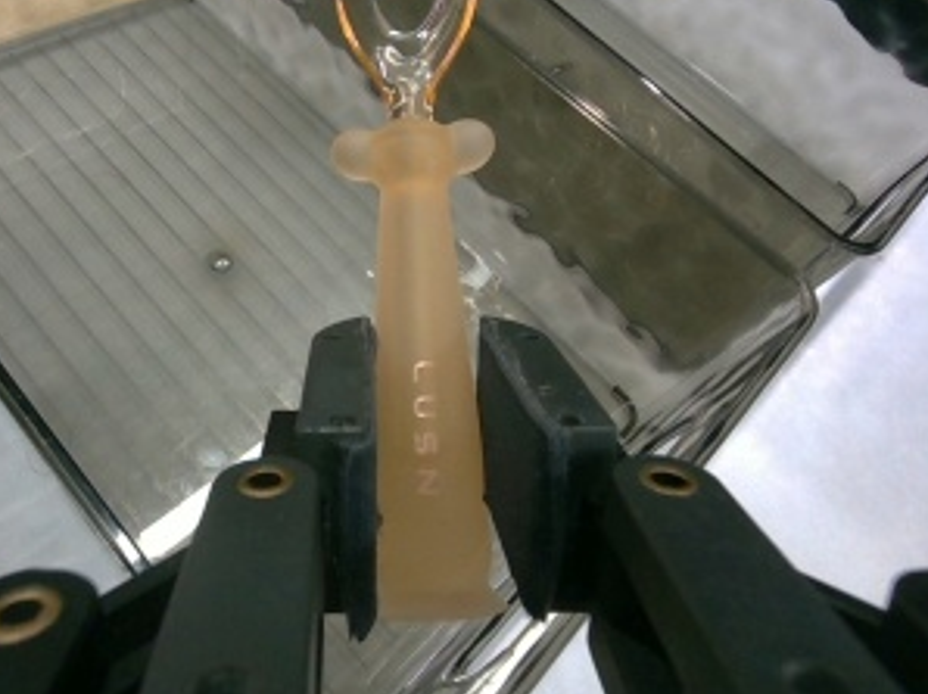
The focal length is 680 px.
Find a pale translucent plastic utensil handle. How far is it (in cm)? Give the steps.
Position in the image: (406, 157)
Edge pixels: (413, 119), (420, 617)
Apparent span = sqrt((420 - 413)**2 + (617 - 119)**2) = 498 px
Physical span ~ 6.4 cm
Depth = focal length * physical span / apparent span = 680 * 6.4 / 498 = 8.7 cm
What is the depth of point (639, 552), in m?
0.060
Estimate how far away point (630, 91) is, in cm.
19.1
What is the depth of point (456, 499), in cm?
8.2
